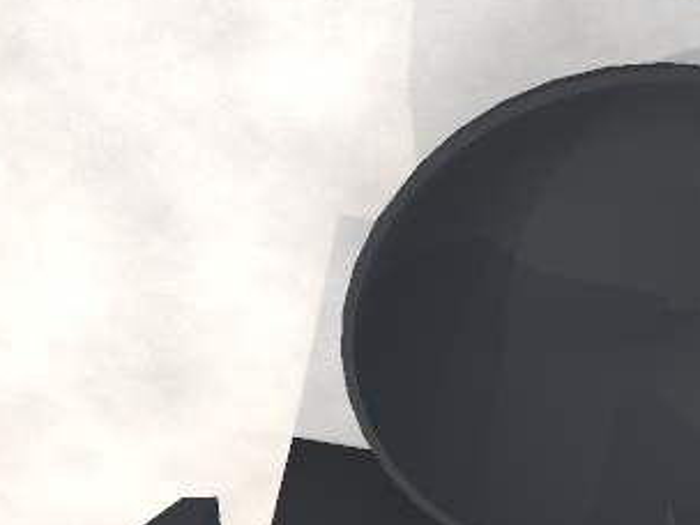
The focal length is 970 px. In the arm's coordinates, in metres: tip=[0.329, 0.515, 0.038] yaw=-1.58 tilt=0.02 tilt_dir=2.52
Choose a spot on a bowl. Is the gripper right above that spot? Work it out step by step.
Bowl: pixel (648, 316)
Spot straight below the gripper: (453, 207)
Offset right in the picture ≈ 0.058 m
Offset up in the picture ≈ -0.040 m
Picture right, in the arm's axes = (cos(yaw), sin(yaw)) = (cos(-1.58), sin(-1.58)) = (-0.009, -1.000)
Picture up, in the arm's axes = (-sin(yaw), cos(yaw)) = (1.000, -0.009)
Move = offset right × picture right + offset up × picture up = 0.058 × (-0.009, -1.000) + (-0.040) × (1.000, -0.009) = (-0.041, -0.058) m
Target = tip + move = (0.329, 0.515) + (-0.041, -0.058) = (0.288, 0.457) m
Length of the move = √((-0.041)² + (-0.058)²) = 0.071 m
Lined up (within 0.02 m)? 0.071 ≥ 0.02, so no
